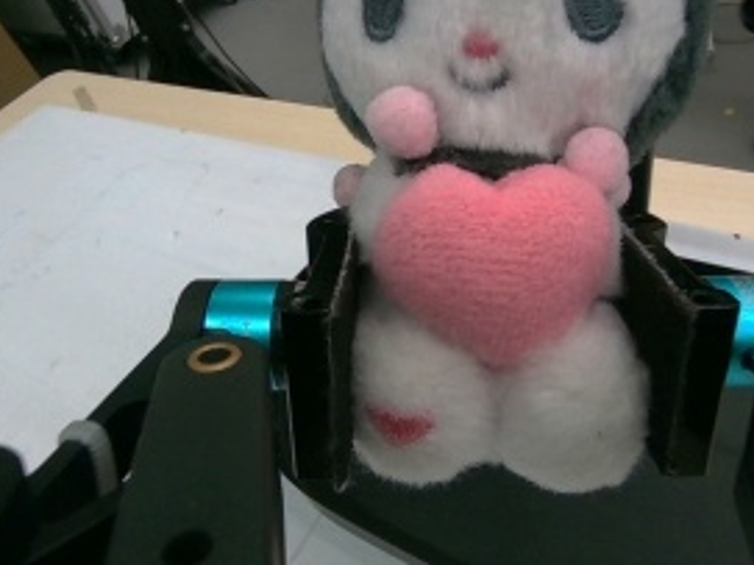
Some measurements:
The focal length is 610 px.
[request] For moving the plush doll to the pink heart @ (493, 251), state the direction in the image: up or down.
Options: down | up
[reply] down
[request] Compared with 0.05 m, is the pink heart narrower?
Options: No | Yes
[reply] Yes
[request] Should the pink heart be moved right or left so that it lands in the horizontal middle of the photo?
Options: left | right
[reply] left
[request] Which direction must the plush doll be moved, horizontally, to be centred in the photograph?
Options: right | left
[reply] left
